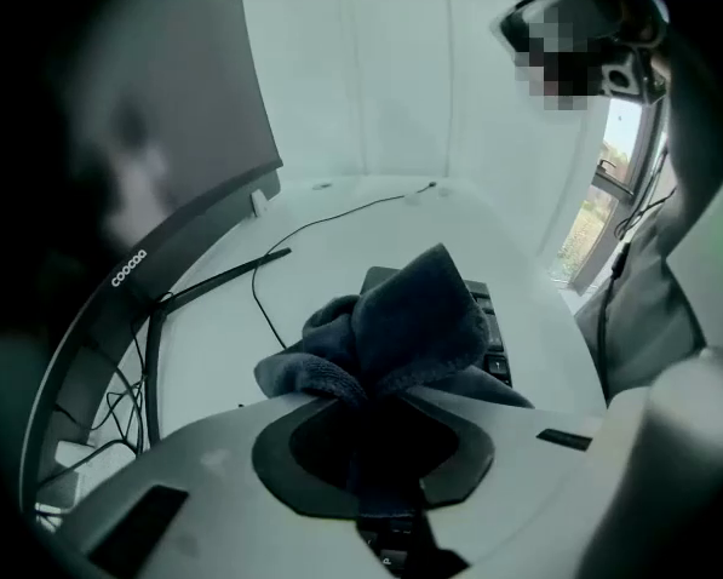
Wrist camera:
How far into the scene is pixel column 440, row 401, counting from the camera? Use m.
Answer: About 0.076 m
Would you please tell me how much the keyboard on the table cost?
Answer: I'm sorry, but the photo doesn't show how much the keyboard cost, so I can't tell.
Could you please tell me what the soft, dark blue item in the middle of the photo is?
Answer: A dark blue cloth
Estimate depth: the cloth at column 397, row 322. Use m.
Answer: About 0.097 m
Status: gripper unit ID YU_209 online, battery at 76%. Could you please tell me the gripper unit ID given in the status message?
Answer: The gripper unit ID is YU_209.
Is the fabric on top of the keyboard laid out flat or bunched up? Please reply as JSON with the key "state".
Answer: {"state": "bunched up"}
